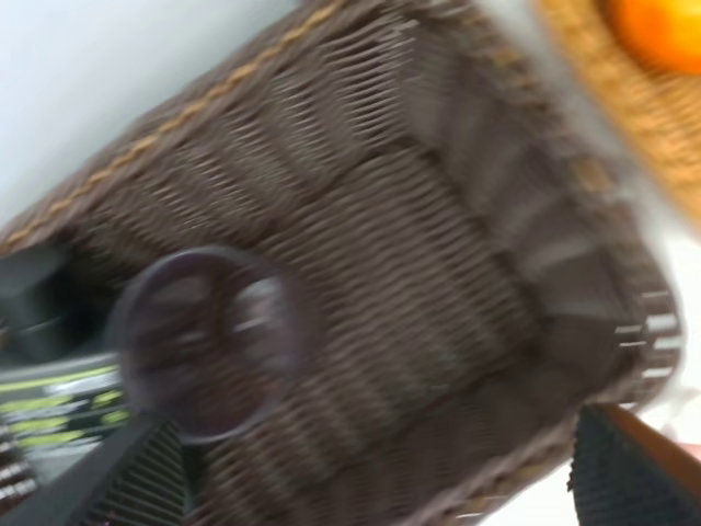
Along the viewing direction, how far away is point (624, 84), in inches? 10.3 in
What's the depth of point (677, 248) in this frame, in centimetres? 31.3 cm
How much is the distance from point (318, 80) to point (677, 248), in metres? 0.184 m
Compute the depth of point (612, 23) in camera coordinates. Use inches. 11.9 in
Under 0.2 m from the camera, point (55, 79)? no
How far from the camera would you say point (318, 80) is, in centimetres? 26.5 cm
